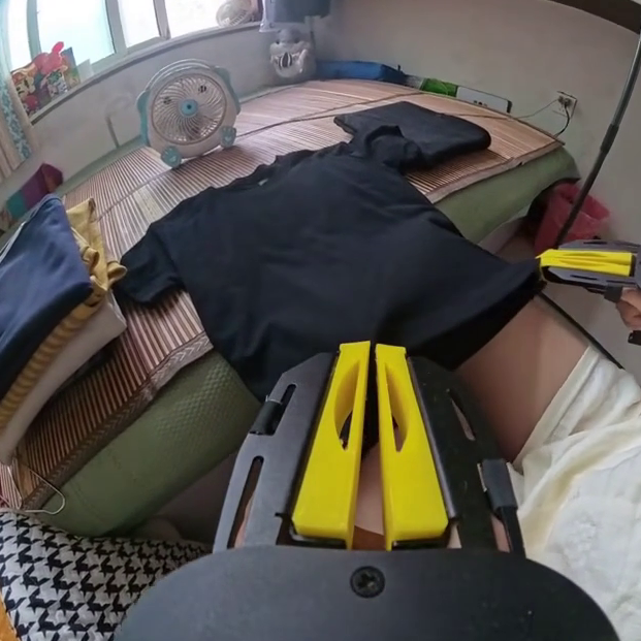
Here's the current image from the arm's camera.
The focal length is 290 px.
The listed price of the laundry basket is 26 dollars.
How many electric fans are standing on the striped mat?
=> There is one electric fan standing on the mat.
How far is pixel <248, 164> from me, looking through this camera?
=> Around 73.1 cm.
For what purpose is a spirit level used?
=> A spirit level is used to check whether a surface is exactly horizontal or vertical.
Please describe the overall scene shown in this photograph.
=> The photograph shows a bedroom in which a black garment is laid out on a bed covered with a striped mat. Folded clothes are stacked on the left, and a fan stands towards the back near a window. Grippers with yellow jaws appear in the foreground and at the right edge.
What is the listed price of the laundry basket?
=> The listed price of the laundry basket is 26 dollars.
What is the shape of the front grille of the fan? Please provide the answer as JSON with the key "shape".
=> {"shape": "round"}
